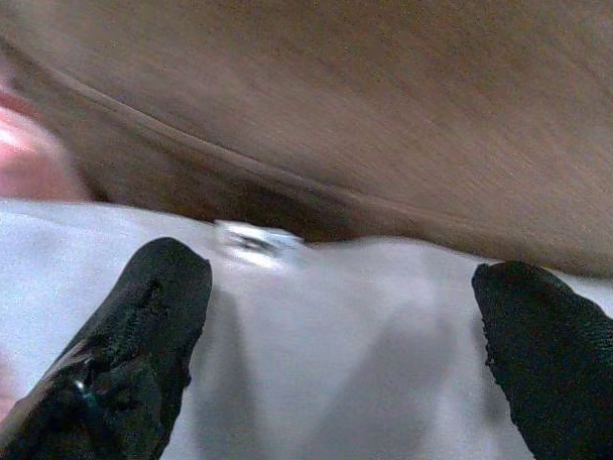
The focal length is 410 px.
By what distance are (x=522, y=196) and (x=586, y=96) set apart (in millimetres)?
47

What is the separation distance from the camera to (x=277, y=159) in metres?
0.154

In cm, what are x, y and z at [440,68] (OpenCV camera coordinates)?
(4.9, -6.0, 14.9)

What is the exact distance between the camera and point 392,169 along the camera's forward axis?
147 mm

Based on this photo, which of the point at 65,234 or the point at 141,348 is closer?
the point at 141,348

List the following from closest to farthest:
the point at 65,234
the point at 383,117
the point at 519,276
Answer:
the point at 519,276
the point at 65,234
the point at 383,117

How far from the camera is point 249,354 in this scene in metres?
0.106

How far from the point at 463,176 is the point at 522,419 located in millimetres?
88

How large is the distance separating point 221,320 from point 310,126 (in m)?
0.079

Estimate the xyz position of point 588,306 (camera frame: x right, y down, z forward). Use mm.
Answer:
(51, 14, 73)

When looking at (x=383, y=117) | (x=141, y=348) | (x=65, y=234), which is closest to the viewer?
(x=141, y=348)

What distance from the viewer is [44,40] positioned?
0.184 m

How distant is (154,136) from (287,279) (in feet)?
0.308

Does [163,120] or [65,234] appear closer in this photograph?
[65,234]

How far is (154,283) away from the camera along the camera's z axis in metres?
0.075

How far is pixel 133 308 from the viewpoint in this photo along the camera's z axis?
6.8cm

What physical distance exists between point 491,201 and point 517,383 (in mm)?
79

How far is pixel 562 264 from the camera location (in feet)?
0.502

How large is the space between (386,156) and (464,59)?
4.8cm

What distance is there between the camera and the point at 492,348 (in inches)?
3.70

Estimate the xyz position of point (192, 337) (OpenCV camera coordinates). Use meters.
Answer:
(-0.024, 0.022, 0.085)

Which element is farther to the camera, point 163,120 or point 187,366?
point 163,120

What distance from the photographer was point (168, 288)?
3.04 inches
